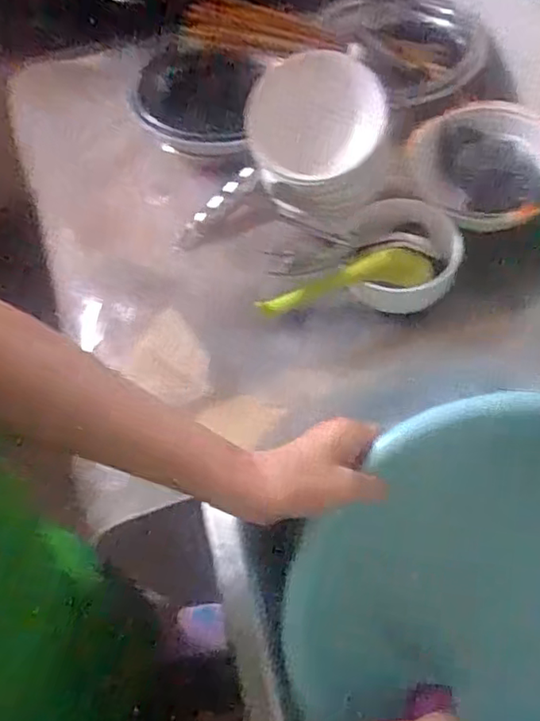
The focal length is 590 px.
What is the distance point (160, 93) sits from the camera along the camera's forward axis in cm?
63.0

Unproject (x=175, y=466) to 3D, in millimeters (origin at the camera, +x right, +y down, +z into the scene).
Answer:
(-59, 68, 398)

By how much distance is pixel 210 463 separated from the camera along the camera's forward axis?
39.2 centimetres

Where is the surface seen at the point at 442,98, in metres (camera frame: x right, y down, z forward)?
(0.174, -0.262, 0.578)

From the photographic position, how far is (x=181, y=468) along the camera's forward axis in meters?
0.397

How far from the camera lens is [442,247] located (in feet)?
1.630

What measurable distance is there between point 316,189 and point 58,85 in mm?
371

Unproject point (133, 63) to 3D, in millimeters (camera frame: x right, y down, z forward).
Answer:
(-138, -312, 659)

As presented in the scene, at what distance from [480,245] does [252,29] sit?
1.015 ft

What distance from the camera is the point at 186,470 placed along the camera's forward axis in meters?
0.396

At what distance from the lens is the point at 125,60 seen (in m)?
0.664

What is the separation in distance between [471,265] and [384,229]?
9.5 cm

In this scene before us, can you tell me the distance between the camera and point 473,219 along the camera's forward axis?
53.7 cm

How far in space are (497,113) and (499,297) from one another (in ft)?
0.593

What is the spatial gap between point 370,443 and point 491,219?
267 mm

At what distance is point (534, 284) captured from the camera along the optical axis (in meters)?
0.513

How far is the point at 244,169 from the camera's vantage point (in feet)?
1.932
